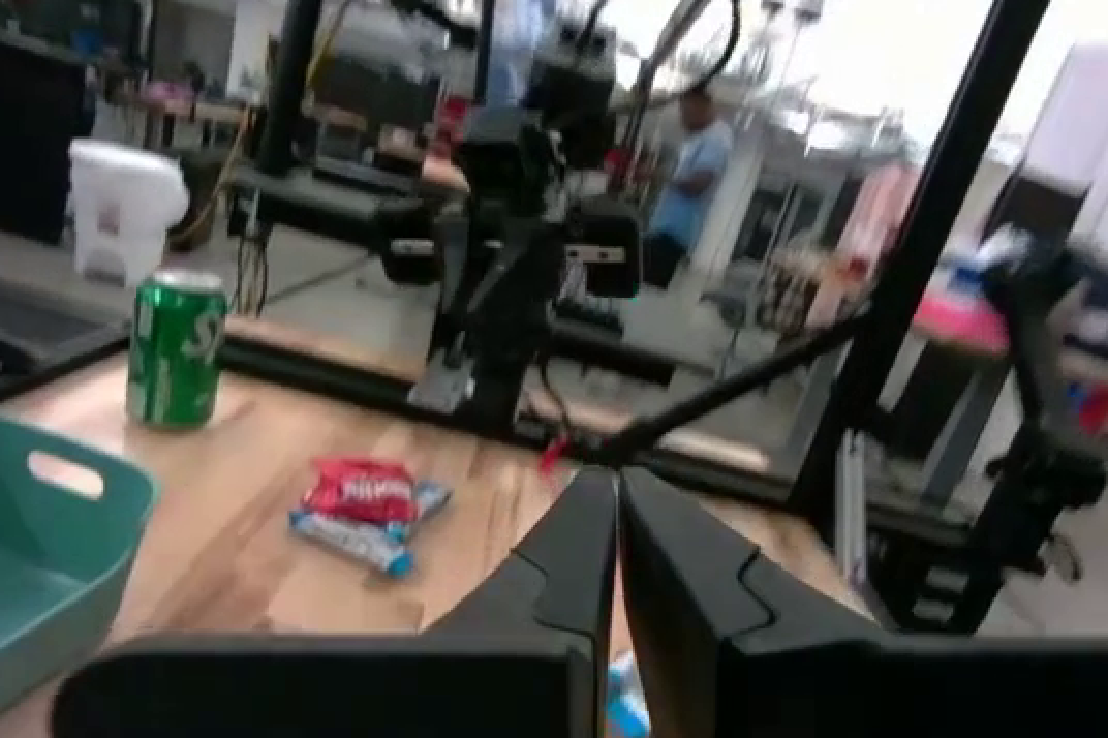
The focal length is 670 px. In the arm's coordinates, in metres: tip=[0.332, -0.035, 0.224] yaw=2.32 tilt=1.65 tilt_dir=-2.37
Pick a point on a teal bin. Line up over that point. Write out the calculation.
Teal bin: pixel (9, 546)
Spot straight below the gripper: below the image
Offset right in the image ~ -0.259 m
Offset up in the image ~ 0.224 m
Image right, in the arm's axes = (cos(yaw), sin(yaw)) = (cos(2.32), sin(2.32)) = (-0.681, 0.732)
Image up, in the arm's axes = (-sin(yaw), cos(yaw)) = (-0.732, -0.681)
Move = offset right * image right + offset up * image up = -0.259 * (-0.681, 0.732) + 0.224 * (-0.732, -0.681) = (0.012, -0.342) m
New position = tip + move = (0.332, -0.035) + (0.012, -0.342) = (0.344, -0.377) m
Distance to move = sqrt(0.012**2 + (-0.342)**2) = 0.342 m
Lined up before the move (within 0.02 m)? 0.342 >= 0.02, so no
